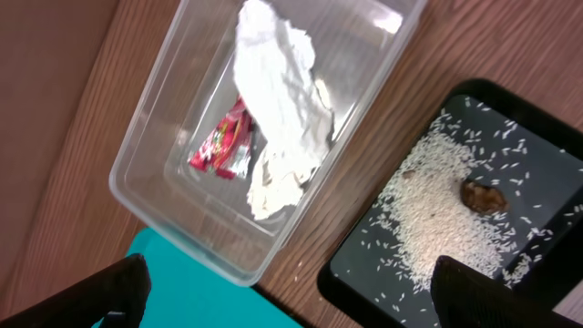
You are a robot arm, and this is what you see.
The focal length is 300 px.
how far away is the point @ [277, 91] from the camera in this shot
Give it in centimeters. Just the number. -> 28.8
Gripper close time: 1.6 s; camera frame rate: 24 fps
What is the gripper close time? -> 1.6 s
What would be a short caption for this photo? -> Clear bin beside a tray of white grains
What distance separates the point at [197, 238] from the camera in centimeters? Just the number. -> 39.7
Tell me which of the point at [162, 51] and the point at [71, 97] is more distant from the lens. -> point at [71, 97]
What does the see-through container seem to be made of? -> Clear plastic
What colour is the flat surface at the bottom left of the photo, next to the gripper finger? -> It is turquoise.
